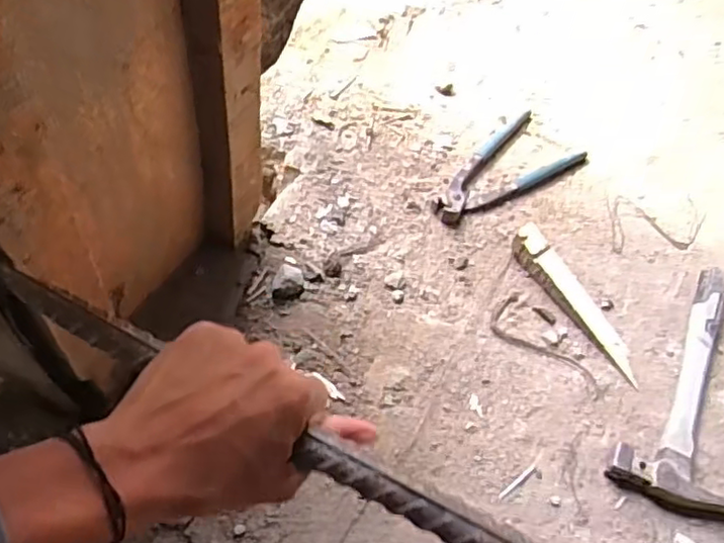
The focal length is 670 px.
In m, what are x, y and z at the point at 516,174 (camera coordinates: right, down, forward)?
(0.194, -0.122, 0.837)

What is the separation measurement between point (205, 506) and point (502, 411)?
411 millimetres

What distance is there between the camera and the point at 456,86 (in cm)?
92.4

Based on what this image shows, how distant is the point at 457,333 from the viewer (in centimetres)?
70.4

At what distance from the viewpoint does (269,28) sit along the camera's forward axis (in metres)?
1.162

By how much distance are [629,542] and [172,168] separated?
0.536 m

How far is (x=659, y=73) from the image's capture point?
990 millimetres

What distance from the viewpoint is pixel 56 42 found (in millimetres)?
405

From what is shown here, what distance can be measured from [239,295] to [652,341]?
0.452 meters

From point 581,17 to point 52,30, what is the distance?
2.892 feet

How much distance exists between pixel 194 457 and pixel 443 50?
795mm

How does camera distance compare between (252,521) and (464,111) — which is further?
(464,111)

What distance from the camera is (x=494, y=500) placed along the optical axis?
61.7cm

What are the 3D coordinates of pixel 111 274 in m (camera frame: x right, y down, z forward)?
(-0.223, 0.003, 0.594)

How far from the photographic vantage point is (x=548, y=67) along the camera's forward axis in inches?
38.40

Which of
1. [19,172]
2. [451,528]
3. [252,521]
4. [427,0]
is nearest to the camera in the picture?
[451,528]

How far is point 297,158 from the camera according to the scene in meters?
0.828

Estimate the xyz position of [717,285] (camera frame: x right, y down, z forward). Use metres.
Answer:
(0.397, 0.016, 0.740)

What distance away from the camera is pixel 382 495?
33.5 centimetres

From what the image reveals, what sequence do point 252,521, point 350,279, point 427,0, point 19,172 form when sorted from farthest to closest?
point 427,0, point 350,279, point 252,521, point 19,172

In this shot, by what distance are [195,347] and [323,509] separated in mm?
301

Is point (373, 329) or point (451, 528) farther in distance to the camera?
point (373, 329)

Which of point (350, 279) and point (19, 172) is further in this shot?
point (350, 279)
